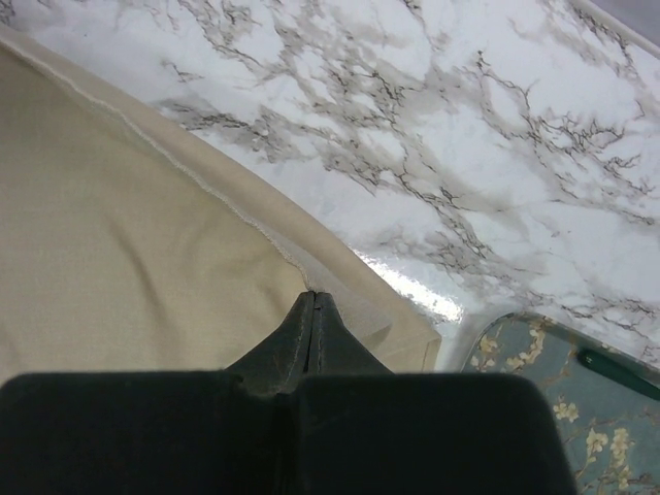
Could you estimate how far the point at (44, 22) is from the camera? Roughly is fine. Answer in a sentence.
The distance from the camera to the point at (44, 22) is 12 inches.
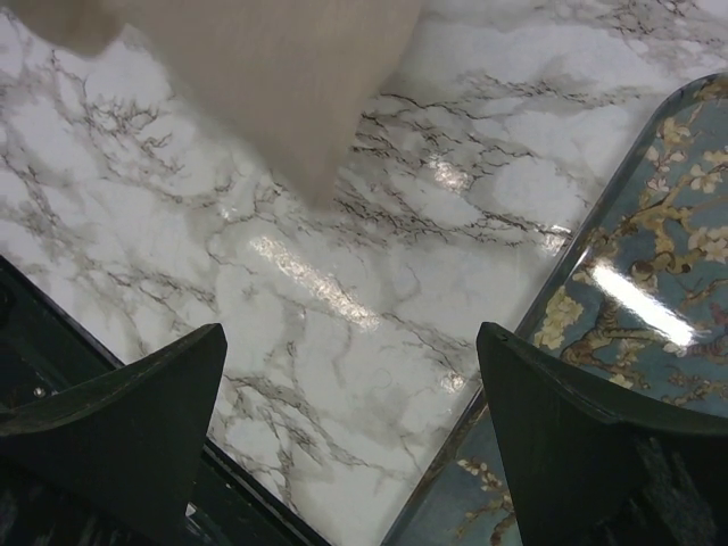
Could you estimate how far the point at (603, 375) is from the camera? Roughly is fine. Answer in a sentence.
The distance from the camera to the point at (603, 375) is 12 inches.
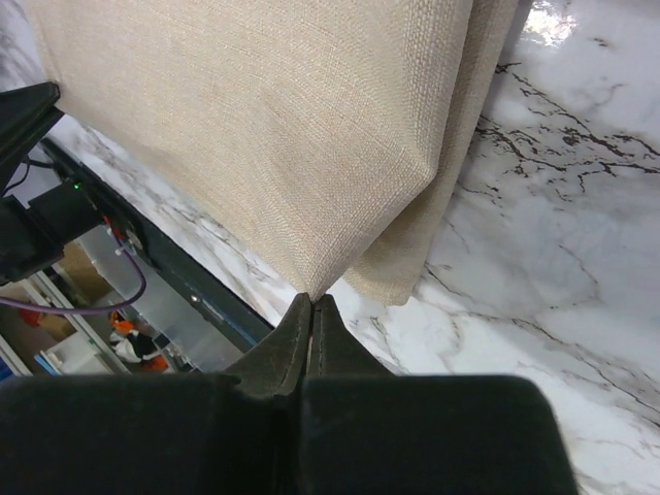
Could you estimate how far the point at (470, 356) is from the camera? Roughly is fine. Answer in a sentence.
The distance from the camera to the point at (470, 356) is 7 inches.
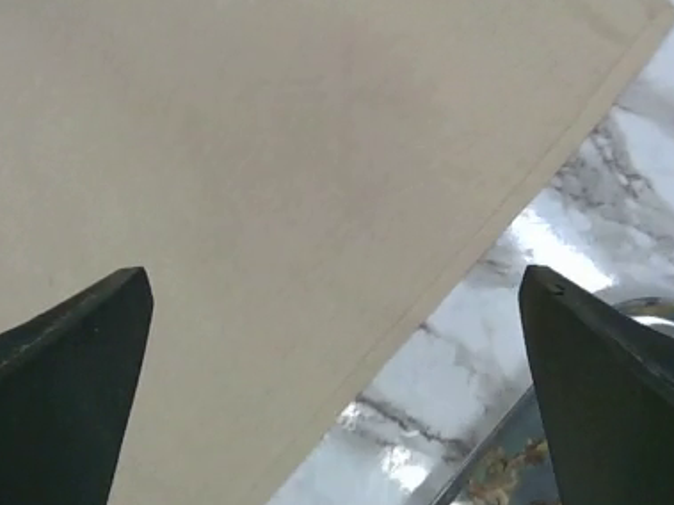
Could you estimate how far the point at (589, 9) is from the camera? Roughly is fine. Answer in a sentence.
The distance from the camera to the point at (589, 9) is 13 inches.
